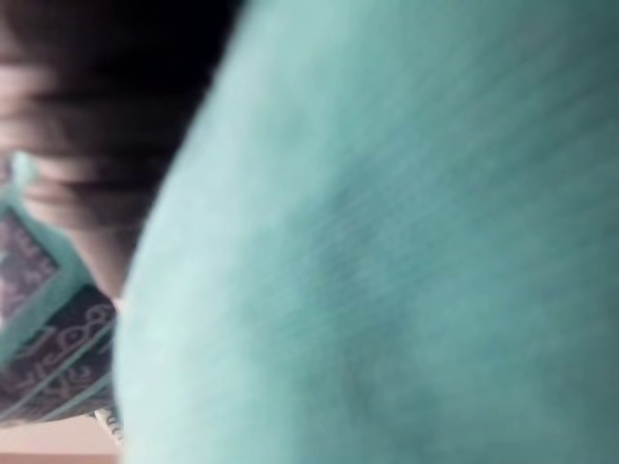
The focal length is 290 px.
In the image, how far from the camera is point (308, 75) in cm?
8.3

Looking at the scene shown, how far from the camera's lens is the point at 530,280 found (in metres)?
0.06

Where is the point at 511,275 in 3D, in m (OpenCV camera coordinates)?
(0.046, 0.007, 0.065)

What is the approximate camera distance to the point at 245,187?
0.312ft

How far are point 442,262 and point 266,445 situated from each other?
70 mm

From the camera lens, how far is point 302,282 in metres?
0.09

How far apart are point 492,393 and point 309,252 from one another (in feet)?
0.18

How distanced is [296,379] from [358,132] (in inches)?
2.75

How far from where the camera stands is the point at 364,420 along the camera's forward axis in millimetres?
73

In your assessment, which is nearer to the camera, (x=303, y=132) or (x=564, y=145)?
(x=564, y=145)

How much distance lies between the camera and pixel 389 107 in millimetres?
75

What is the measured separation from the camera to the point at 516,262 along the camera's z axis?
0.06 metres

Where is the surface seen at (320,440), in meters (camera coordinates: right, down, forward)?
(0.005, 0.051, 0.076)

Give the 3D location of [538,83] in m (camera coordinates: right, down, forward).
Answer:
(0.052, -0.035, 0.063)

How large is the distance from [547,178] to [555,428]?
54mm

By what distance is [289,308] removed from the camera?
0.281ft

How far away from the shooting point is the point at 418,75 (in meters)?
0.07

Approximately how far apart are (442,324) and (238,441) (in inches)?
2.67

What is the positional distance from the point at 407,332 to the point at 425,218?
0.097 ft

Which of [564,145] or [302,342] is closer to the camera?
[564,145]
